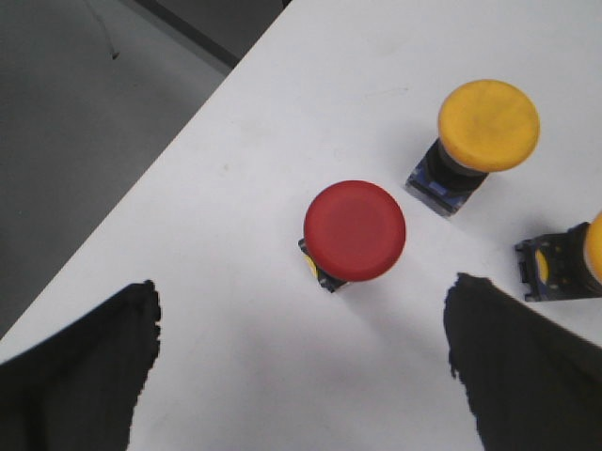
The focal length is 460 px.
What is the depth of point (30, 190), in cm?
106.1
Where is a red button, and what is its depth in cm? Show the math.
Location: (354, 227)
Opposite edges: (304, 230), (404, 230)
Size in pixels = 404 - 304 = 100 px
Real size ~ 3.8 cm
Distance from the camera = focal length * real size / size in pixels = 460 * 3.8 / 100 = 17.5 cm
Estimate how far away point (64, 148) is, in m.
1.080
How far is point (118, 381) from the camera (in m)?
0.090
